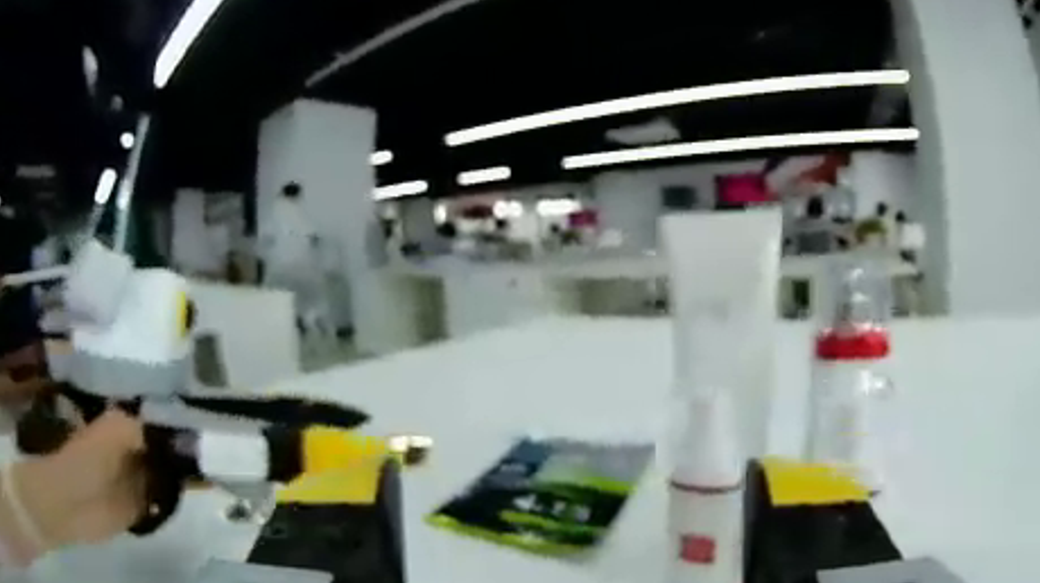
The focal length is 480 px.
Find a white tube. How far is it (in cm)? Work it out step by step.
Location: (722, 254)
Edges: (674, 334), (772, 334)
Size in the image = 772 - 674 = 98 px
True size ~ 4.8 cm
Distance = focal length * true size / size in the image = 480 * 4.8 / 98 = 23.5 cm
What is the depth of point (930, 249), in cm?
204.0
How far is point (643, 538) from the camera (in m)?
0.255
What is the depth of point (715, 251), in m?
0.227
